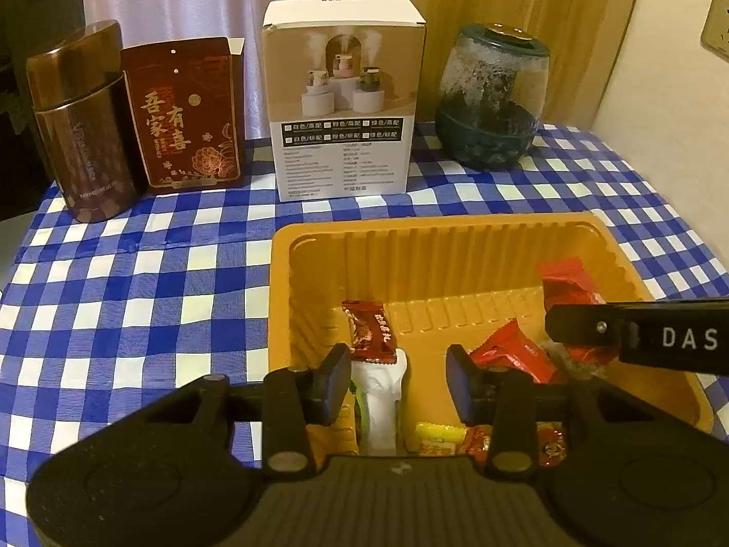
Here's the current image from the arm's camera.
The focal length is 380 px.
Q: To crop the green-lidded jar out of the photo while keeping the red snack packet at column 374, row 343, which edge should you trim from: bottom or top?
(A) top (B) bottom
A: (A) top
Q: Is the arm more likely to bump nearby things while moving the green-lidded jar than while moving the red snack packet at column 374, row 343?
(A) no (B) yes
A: (B) yes
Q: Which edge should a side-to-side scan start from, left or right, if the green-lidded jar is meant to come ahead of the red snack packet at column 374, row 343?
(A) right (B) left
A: (A) right
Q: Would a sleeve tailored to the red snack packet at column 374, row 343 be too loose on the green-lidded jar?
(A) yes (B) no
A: (B) no
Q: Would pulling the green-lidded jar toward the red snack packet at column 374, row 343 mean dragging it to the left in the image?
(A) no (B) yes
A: (B) yes
